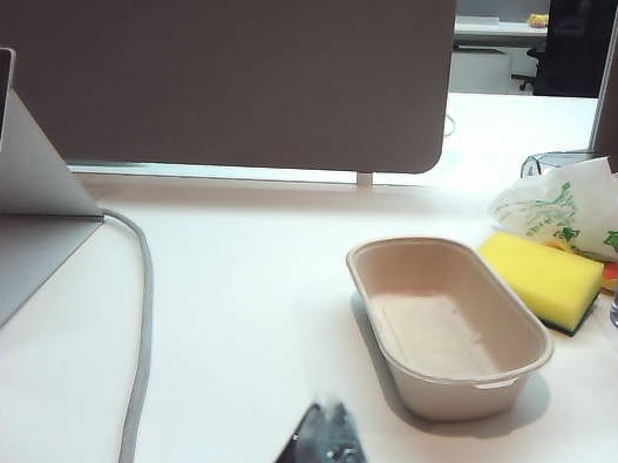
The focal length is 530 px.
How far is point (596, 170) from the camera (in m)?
0.49
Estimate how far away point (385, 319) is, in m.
0.43
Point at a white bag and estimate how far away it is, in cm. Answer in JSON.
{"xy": [582, 205], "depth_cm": 49.7}
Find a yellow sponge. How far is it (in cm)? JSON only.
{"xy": [558, 284], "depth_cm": 43.0}
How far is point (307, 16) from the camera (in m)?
0.62
